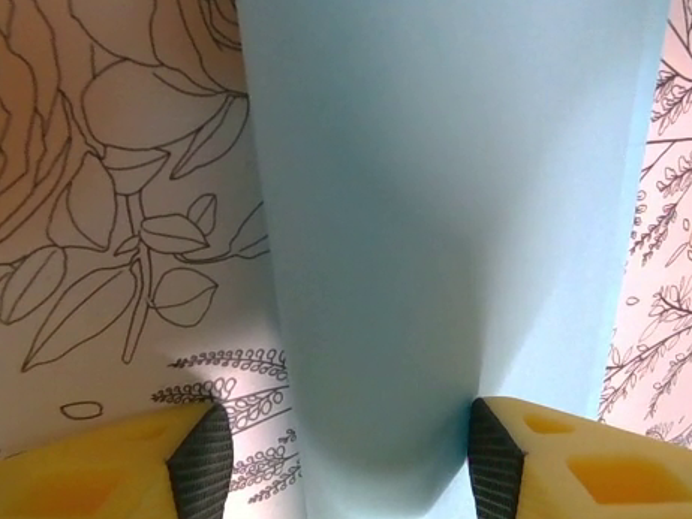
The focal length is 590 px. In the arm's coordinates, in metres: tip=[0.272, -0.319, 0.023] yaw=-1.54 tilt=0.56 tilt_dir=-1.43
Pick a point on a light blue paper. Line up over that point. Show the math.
Light blue paper: pixel (454, 11)
Going straight down, the gripper lands at: (329, 405)
Error right in the image ≈ 0.018 m
Error up in the image ≈ 0.062 m
Image right, in the arm's axes = (cos(yaw), sin(yaw)) = (cos(-1.54), sin(-1.54)) = (0.031, -1.000)
Image up, in the arm's axes = (-sin(yaw), cos(yaw)) = (1.000, 0.031)
Move = error right × image right + error up × image up = 0.018 × (0.031, -1.000) + 0.062 × (1.000, 0.031) = (0.063, -0.016) m
Target = tip + move = (0.272, -0.319) + (0.063, -0.016) = (0.335, -0.335) m
Length of the move = √(0.063² + (-0.016)²) = 0.065 m
Lined up before moving (within 0.02 m)? 0.065 ≥ 0.02, so no
